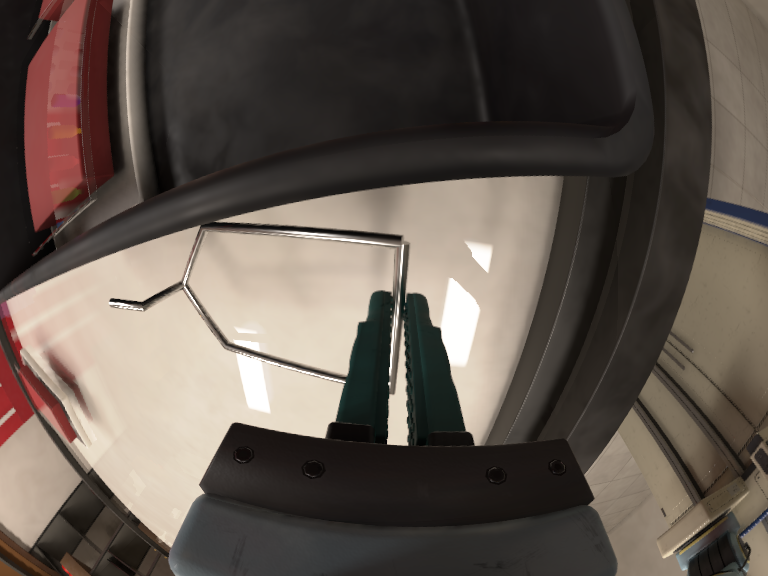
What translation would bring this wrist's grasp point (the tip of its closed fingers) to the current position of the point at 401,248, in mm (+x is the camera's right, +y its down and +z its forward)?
(1, -30, -19)

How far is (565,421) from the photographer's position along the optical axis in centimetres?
21.0

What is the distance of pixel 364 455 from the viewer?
0.179ft

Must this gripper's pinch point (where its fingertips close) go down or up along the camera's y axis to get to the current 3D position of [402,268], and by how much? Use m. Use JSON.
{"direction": "up", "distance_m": 0.020}

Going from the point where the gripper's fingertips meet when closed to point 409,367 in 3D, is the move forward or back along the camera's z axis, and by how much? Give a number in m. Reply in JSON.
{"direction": "back", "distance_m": 0.056}

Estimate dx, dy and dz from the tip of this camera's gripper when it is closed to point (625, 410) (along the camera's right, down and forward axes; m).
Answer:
(0.203, 0.097, 0.017)

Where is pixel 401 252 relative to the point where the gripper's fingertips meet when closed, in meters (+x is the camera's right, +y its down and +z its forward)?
(0.001, -0.028, -0.018)

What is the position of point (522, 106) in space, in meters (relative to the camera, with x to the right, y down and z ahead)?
(0.055, -0.073, 0.095)

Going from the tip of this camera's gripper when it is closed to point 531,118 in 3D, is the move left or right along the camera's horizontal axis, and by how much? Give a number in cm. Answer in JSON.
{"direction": "right", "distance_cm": 4.8}

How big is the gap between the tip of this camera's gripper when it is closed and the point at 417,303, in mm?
20

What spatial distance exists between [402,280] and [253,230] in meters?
0.10

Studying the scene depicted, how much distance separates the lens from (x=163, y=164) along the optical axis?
168 mm

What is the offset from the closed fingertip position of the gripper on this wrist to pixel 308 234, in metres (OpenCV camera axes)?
(-0.049, -0.039, -0.009)

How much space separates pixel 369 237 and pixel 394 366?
0.08 m

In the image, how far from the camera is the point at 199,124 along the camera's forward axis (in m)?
0.16

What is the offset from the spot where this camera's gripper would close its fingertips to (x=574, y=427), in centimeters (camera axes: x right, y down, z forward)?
(15.1, 10.7, 2.7)

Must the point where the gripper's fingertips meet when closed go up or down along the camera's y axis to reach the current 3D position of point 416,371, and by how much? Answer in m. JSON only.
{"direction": "down", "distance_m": 0.019}

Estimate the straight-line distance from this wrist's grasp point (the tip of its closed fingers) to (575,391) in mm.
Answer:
177

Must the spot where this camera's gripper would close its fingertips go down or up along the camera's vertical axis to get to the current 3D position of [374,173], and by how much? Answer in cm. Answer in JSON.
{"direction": "up", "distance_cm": 3.0}
